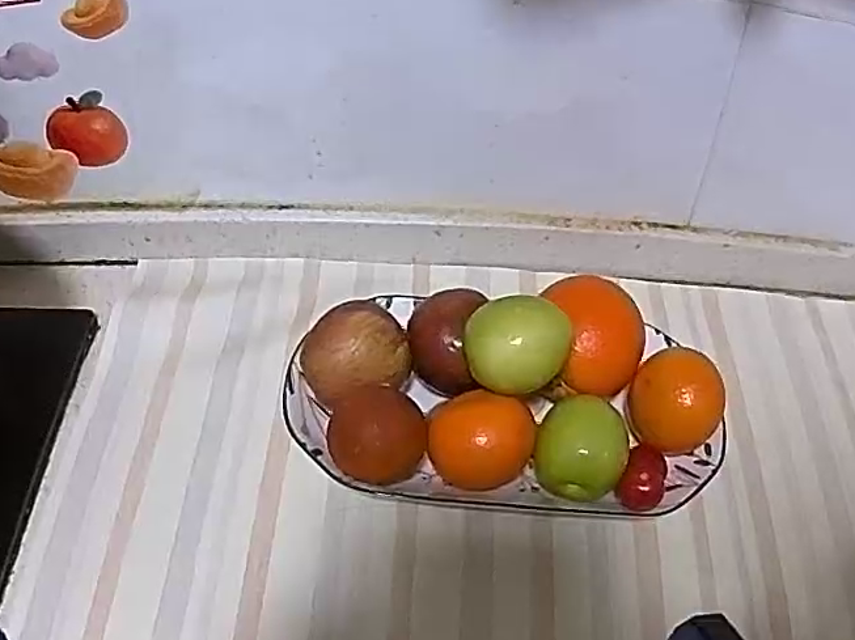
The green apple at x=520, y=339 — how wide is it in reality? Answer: 5.6 centimetres
